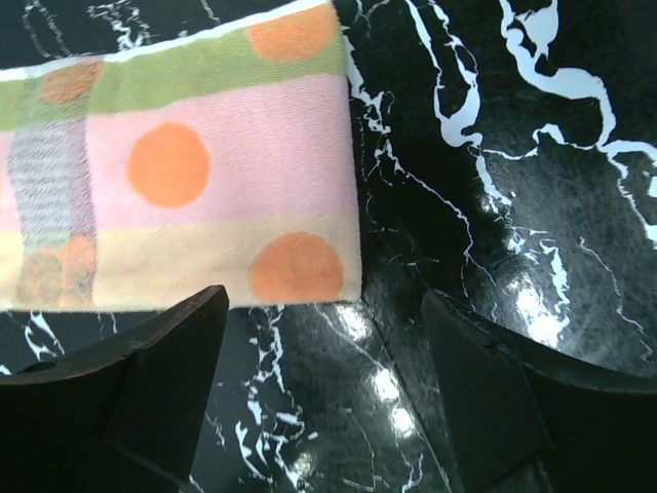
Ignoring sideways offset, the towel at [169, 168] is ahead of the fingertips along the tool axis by 7.9 centimeters.
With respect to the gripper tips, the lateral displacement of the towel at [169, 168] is 7.9 centimeters to the left.
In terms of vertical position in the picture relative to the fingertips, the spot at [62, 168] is further up.
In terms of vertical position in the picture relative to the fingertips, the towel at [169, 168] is further up.
